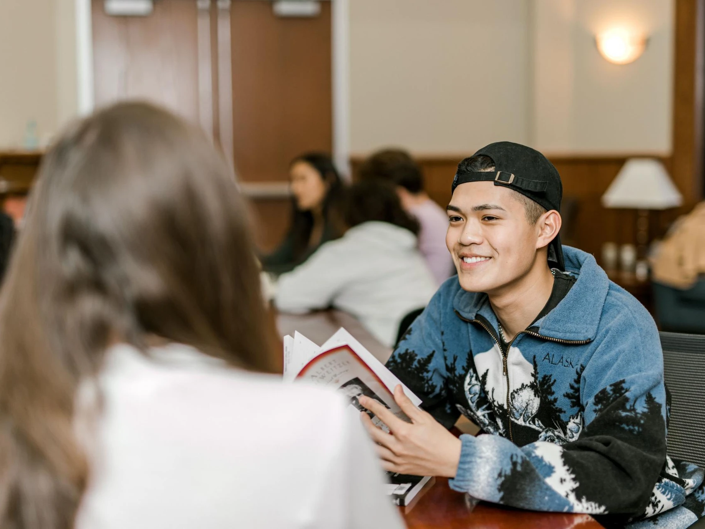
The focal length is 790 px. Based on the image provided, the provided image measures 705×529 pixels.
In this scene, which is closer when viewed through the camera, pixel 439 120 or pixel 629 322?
pixel 629 322

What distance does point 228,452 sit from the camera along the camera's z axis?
67 centimetres

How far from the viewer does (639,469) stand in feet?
3.88

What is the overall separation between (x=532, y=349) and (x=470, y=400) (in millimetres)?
186

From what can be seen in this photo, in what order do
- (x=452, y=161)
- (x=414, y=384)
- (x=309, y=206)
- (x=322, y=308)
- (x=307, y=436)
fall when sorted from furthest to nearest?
1. (x=452, y=161)
2. (x=309, y=206)
3. (x=322, y=308)
4. (x=414, y=384)
5. (x=307, y=436)

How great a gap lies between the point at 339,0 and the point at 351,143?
1394 millimetres

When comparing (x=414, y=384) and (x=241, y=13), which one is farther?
(x=241, y=13)

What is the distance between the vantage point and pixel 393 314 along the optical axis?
3.31 m

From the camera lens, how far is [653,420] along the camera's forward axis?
1.22 meters

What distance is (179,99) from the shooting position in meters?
7.61

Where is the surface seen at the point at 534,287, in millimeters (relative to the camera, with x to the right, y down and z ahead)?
(345, 44, 1508)

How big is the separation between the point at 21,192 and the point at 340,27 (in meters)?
3.37

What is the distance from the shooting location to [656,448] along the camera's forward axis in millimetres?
1210

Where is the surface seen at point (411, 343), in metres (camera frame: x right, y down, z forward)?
(0.12, 0.16, 1.64)

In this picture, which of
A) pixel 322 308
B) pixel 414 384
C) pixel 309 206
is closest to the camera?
pixel 414 384

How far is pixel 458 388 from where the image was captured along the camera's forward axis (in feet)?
5.18

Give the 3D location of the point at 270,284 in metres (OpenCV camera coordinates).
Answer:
(-0.38, 0.09, 3.61)

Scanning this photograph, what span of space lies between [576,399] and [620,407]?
0.50 ft

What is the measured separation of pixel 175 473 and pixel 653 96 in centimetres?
677

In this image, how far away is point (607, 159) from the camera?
711cm

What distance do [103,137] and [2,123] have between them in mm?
6893

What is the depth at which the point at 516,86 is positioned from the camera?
318 inches

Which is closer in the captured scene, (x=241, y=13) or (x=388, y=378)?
(x=388, y=378)
